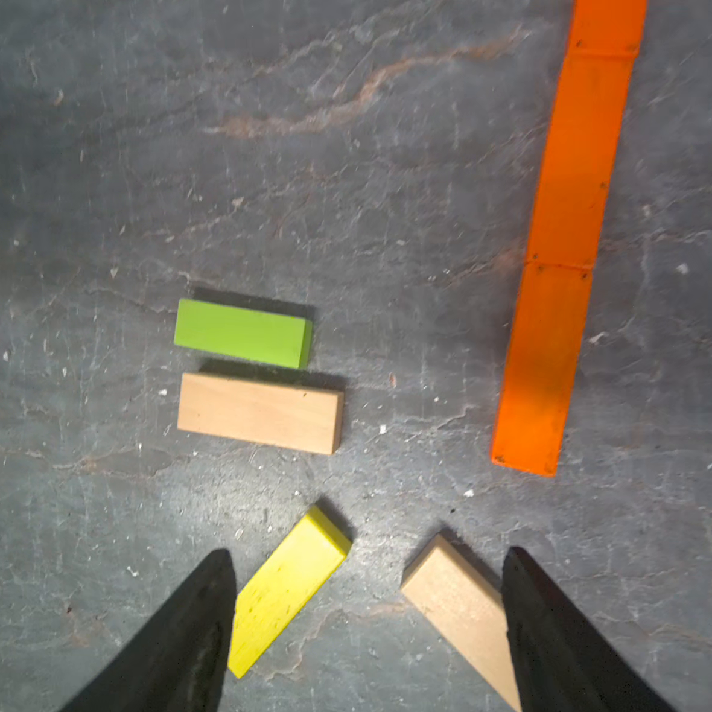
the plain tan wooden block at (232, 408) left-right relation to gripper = left
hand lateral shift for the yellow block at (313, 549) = 3.1 centimeters left
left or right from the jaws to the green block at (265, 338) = left
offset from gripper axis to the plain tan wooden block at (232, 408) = 7.6 centimeters left, then 3.7 centimeters down
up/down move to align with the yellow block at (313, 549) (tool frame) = 9.2 centimeters down
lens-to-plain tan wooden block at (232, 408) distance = 22.0 centimeters
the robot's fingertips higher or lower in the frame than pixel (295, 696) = higher
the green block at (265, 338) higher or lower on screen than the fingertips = higher
